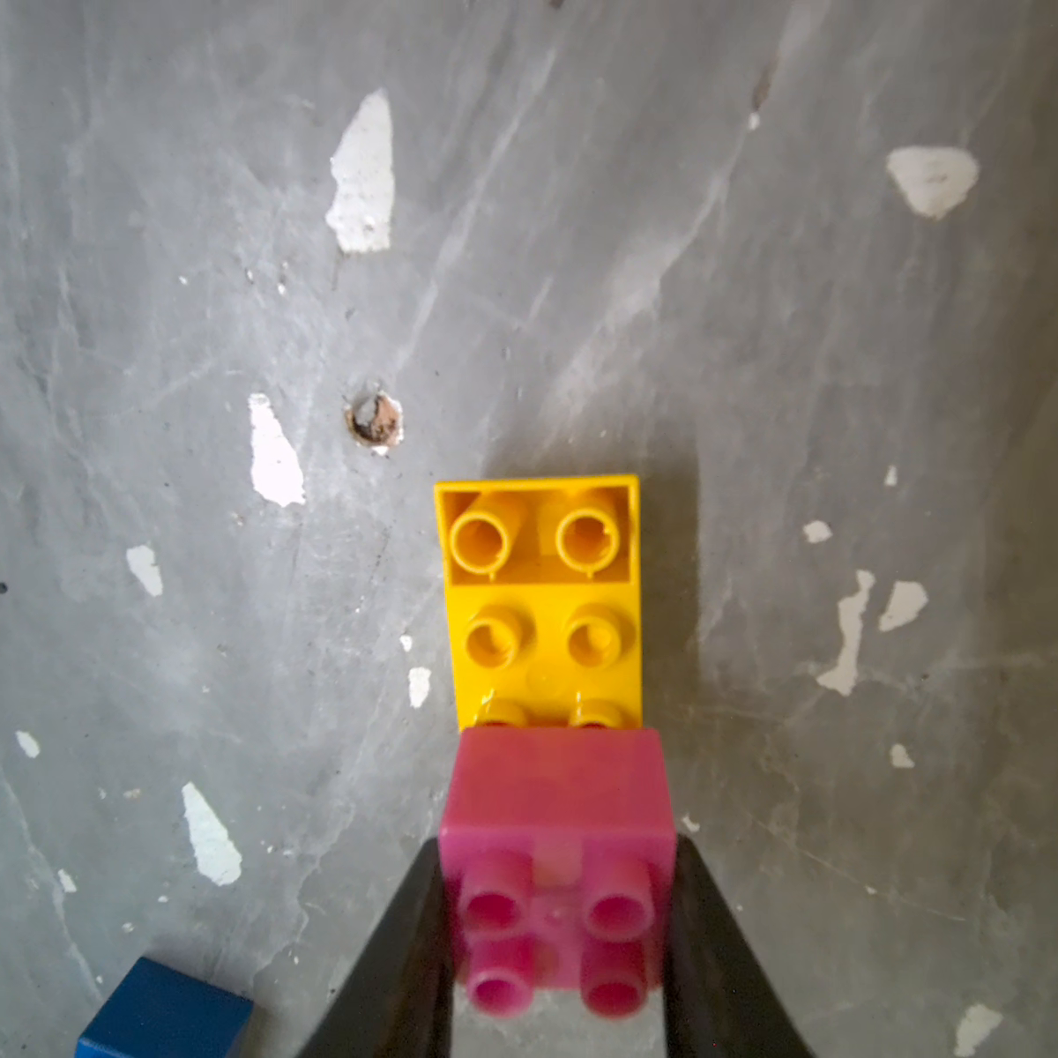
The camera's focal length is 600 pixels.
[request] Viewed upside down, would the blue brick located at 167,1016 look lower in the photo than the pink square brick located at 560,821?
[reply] no
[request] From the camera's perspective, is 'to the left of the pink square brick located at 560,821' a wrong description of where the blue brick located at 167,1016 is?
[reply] no
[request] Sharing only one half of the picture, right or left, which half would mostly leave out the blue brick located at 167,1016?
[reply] right
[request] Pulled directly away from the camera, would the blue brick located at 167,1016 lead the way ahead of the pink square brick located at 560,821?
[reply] yes
